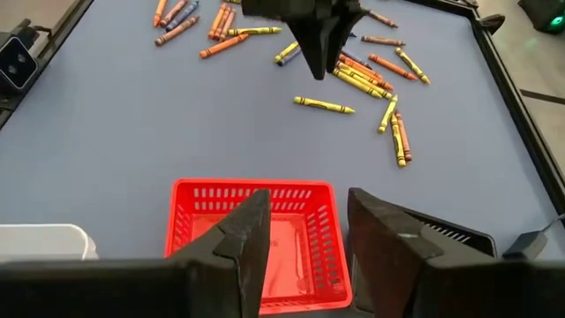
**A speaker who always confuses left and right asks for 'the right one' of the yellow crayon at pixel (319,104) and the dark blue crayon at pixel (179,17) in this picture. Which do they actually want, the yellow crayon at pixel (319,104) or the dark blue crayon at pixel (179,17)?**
the dark blue crayon

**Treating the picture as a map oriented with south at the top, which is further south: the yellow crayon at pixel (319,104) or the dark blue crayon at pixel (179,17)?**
the dark blue crayon

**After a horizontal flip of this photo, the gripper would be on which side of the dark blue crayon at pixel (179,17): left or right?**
left

